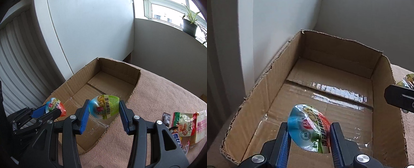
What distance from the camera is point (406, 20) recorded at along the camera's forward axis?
67.4 cm

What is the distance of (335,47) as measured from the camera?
30.5 centimetres

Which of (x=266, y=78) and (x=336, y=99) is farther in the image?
(x=336, y=99)

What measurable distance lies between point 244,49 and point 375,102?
21.6cm

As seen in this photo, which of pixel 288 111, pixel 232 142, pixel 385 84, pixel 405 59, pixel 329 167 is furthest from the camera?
pixel 405 59

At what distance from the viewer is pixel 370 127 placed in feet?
0.761

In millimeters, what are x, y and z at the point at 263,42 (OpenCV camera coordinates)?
(-79, -70, 269)

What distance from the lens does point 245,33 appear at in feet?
0.618

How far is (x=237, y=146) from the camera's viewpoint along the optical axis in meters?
0.145

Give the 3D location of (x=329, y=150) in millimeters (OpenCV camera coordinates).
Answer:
(13, 45, 107)

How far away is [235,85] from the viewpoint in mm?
233

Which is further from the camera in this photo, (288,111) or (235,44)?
(288,111)

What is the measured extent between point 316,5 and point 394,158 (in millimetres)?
647

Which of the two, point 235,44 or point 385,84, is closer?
point 235,44

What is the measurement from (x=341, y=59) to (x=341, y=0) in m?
0.528

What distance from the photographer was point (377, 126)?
22.3 centimetres

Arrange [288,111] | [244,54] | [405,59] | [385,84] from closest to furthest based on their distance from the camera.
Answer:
[244,54] < [288,111] < [385,84] < [405,59]

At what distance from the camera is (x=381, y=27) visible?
2.417 ft

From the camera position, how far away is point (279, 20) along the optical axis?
0.312 metres

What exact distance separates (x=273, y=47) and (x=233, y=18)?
0.557ft

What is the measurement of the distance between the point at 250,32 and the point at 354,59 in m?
0.197

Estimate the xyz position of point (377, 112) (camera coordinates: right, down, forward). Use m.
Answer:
(0.103, 0.044, 0.241)

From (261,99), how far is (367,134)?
6.08 inches
